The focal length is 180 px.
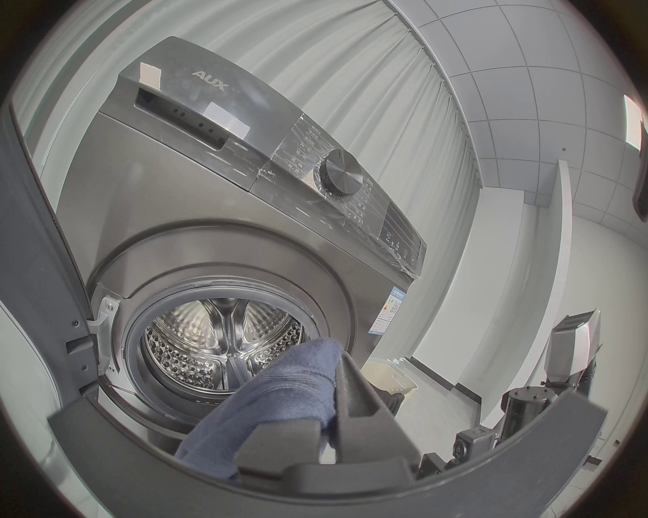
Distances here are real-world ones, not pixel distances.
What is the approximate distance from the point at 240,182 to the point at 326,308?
218 mm

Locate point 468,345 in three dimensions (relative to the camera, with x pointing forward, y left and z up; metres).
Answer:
(1.603, -1.764, -1.062)

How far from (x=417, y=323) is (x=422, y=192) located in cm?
146.8

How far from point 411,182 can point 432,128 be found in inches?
24.99

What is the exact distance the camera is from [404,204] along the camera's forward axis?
3.838 feet

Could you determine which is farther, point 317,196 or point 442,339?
point 442,339

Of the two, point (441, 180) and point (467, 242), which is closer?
point (441, 180)

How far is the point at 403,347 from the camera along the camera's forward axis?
1.844 m

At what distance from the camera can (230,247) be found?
0.184m

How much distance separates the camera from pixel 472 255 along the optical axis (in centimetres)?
196.0

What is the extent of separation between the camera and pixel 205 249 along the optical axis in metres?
0.170

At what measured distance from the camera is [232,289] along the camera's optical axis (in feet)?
0.619

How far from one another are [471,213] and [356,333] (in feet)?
9.159

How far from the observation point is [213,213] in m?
0.158

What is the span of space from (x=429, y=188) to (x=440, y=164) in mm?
331

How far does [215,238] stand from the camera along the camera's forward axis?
0.173 meters

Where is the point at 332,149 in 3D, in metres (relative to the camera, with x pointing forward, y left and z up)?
(0.203, -0.011, 0.140)

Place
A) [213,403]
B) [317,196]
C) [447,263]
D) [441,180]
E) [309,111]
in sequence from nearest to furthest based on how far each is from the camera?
[317,196], [213,403], [309,111], [441,180], [447,263]

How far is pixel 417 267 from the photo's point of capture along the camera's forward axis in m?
0.366

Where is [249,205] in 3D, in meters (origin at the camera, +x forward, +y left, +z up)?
(0.173, 0.079, 0.056)

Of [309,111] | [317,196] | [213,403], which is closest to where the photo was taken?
[317,196]

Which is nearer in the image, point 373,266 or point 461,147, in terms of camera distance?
point 373,266

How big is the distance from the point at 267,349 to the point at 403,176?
4.260 ft
